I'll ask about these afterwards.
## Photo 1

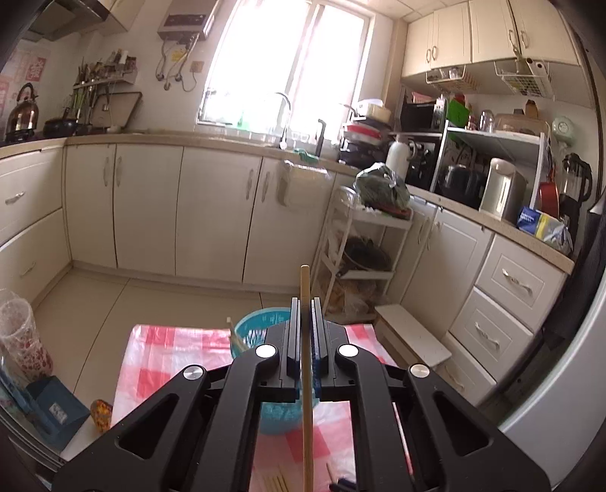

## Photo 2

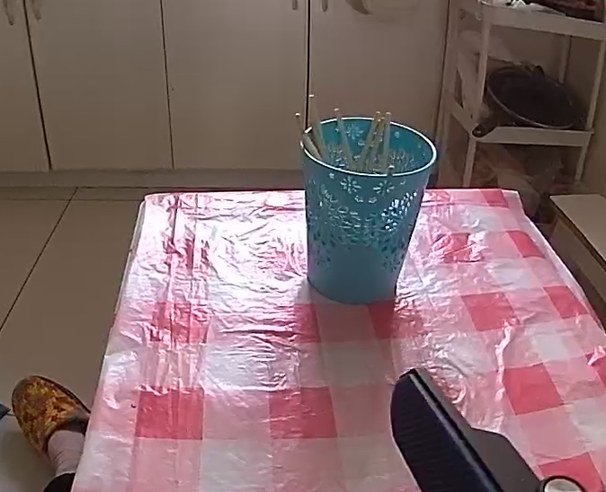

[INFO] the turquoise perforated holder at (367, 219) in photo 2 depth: 0.508 metres.
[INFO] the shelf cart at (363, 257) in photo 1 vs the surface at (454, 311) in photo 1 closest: The surface at (454, 311) in photo 1.
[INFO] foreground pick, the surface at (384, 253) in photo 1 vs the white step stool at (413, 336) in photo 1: The white step stool at (413, 336) in photo 1.
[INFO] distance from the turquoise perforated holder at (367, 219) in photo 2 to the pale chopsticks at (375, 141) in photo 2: 0.108 metres.
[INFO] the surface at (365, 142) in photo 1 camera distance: 1.309 metres.
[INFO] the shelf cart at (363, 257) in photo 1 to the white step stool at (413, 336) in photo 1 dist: 0.482 metres.
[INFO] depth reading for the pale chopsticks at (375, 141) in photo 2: 0.575 metres.
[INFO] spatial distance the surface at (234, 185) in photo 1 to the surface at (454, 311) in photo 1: 1.105 metres.
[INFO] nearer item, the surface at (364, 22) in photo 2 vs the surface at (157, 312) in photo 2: The surface at (157, 312) in photo 2.
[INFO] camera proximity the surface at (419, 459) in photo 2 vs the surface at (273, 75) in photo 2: The surface at (419, 459) in photo 2.
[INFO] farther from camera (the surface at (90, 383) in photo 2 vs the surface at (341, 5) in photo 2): The surface at (341, 5) in photo 2.
